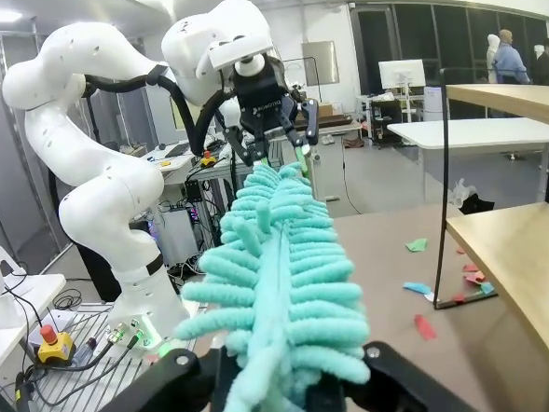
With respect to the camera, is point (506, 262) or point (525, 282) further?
point (506, 262)

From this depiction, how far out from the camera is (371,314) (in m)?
0.503

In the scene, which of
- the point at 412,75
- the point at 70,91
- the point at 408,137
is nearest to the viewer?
the point at 70,91

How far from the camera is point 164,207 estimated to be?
7.730 feet

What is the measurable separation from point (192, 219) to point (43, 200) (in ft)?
6.469

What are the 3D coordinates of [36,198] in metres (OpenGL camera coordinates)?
(-2.458, 0.108, -2.861)

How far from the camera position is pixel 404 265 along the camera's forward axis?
0.610 metres

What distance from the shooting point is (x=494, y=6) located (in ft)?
17.064

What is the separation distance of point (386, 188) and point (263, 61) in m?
3.165

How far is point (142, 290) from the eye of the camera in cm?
66.2

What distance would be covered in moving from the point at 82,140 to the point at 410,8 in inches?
271.78

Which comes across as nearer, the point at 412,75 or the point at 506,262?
the point at 506,262

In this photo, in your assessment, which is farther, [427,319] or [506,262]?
[427,319]

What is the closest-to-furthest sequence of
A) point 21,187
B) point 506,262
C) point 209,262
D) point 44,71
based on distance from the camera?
point 209,262 < point 506,262 < point 44,71 < point 21,187

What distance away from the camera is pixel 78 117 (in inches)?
137.54

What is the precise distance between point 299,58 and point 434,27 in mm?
3007

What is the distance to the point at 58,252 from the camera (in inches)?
121.73

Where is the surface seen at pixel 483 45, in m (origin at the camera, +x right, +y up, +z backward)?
(4.615, 3.592, -5.792)

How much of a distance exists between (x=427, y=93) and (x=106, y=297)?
193.74 inches

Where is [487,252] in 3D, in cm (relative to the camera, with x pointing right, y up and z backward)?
(24.6, -5.1, -33.1)

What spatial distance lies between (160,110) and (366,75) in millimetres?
3977

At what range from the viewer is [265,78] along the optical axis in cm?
42.7

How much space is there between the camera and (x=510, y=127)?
1593mm
